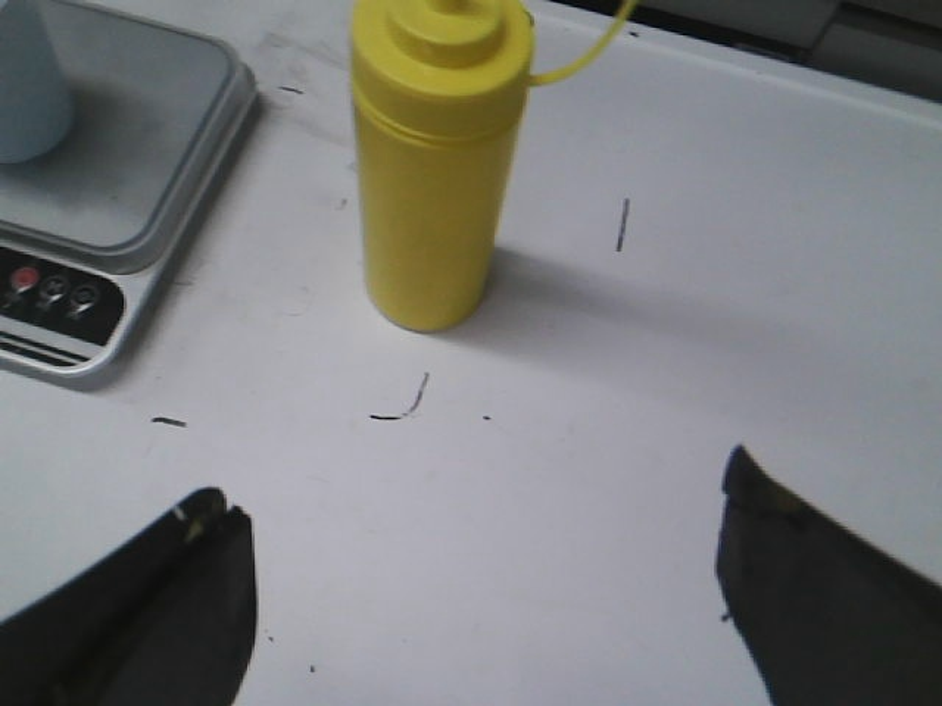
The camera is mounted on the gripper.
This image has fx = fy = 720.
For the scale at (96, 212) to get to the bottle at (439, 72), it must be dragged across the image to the right.
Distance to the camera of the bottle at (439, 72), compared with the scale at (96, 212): closer.
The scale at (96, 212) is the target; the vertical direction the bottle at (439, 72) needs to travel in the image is down.
